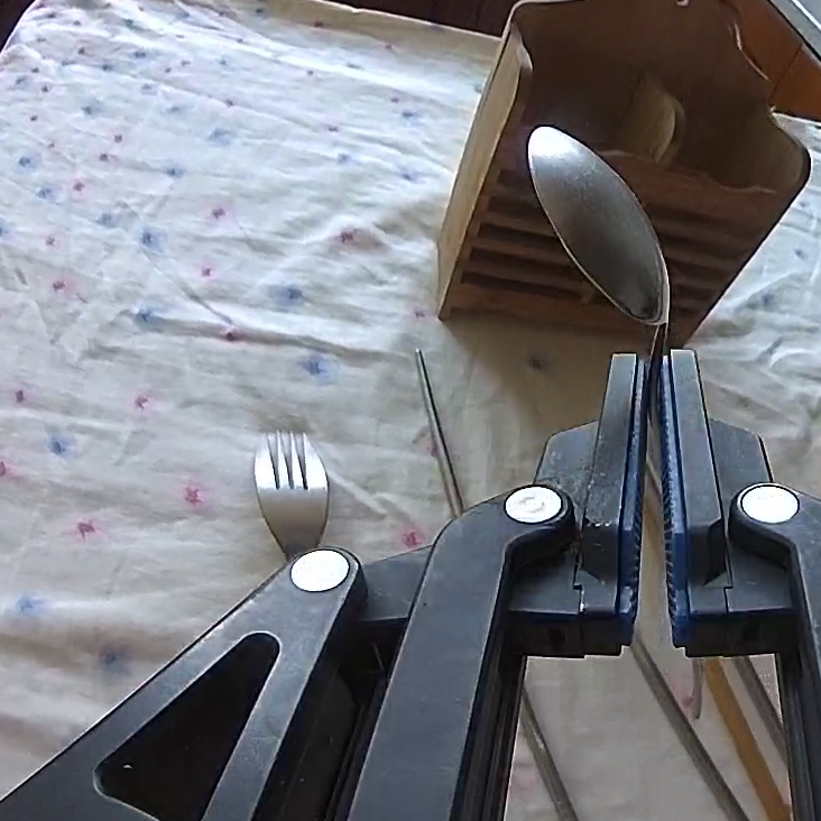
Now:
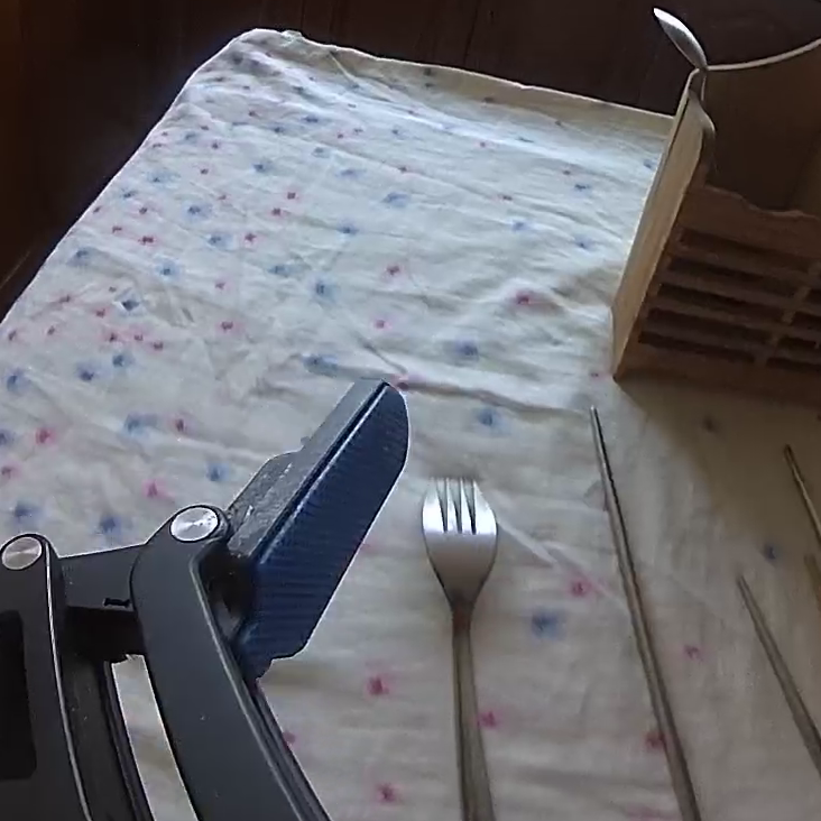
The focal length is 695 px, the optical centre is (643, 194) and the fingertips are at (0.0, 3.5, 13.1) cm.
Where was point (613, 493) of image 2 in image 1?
[440, 438]
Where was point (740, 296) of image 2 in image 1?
[562, 235]
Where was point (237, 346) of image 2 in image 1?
[69, 306]
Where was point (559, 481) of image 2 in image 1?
[386, 428]
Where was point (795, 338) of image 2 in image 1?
[621, 275]
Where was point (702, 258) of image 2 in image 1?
[521, 198]
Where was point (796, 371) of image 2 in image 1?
[624, 308]
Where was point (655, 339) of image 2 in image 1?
[478, 278]
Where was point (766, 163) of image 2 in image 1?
[587, 101]
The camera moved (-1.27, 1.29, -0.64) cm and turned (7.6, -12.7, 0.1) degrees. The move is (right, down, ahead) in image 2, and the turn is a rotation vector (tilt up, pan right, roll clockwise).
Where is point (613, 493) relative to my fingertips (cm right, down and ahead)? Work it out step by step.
Match in image 1: (440, 438)
Lens distortion: large, but it has little effect on this depth
With the camera's turn undone = (440, 438) rotated by (-7.6, 12.7, -0.1) degrees = (593, 535)
Disparity in y = 535 − 493 = 42 px
Pixels from centre = 535 − 194 = 341 px
Depth = (focal length × move down − pixels from centre × move ahead) / disparity = (695 × 1.29 − 341 × (-0.64)) / 42 = (896.55 − (-218.24)) / 42 = 1114.79 / 42 = 26.5 cm
Right of the camera ≈ -1.3 cm
Down from the camera ≈ 12.2 cm
Offset = (right, down, depth) − fingertips = (-1.3, 12.2, 26.5) − (0.0, 3.5, 13.1) = (-1.3, 8.7, 13.4) cm
Would closing now pinch that exact spot? no
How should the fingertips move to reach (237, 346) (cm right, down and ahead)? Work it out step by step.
Match in image 1: (69, 306)
Lens distortion: too large to triangulate
Estimated depth ≈ 26.9 cm
Right of the camera ≈ -18.3 cm
Down from the camera ≈ 6.8 cm
Offset = (right, down, depth) − fingertips = (-18.3, 6.8, 26.9) − (0.0, 3.5, 13.1) = (-18.3, 3.3, 13.8) cm
Would closing now pinch that exact spot? no
